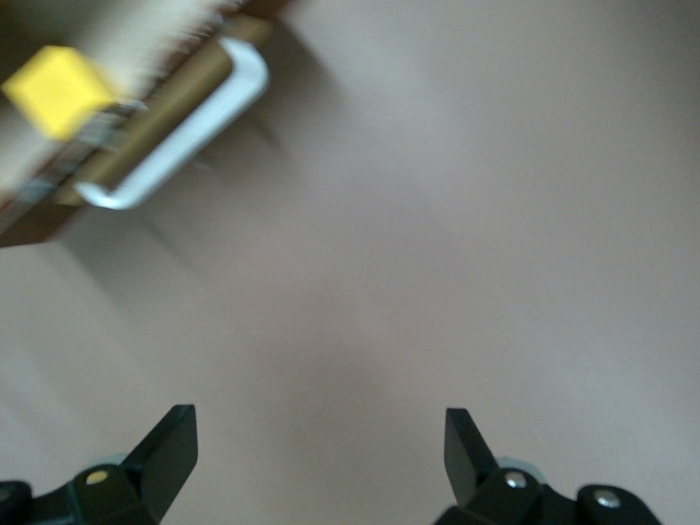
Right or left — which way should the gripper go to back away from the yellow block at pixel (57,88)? right
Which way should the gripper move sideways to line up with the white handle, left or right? left
